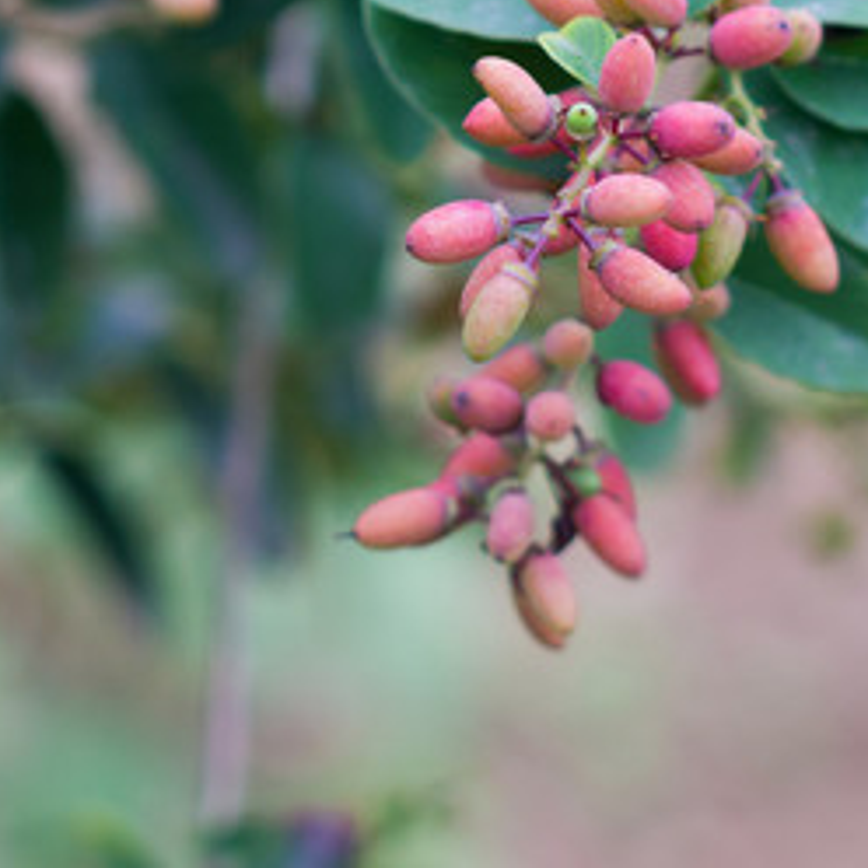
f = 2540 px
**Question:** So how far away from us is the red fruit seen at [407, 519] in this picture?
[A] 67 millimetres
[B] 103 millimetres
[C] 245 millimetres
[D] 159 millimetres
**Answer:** C

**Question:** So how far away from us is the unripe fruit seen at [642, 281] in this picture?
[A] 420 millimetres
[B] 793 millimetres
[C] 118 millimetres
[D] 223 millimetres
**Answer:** D

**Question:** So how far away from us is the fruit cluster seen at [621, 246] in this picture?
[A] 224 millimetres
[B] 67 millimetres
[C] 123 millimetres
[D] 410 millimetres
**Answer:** A

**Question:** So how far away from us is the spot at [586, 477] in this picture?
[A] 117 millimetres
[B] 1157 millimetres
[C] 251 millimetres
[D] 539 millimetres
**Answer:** C

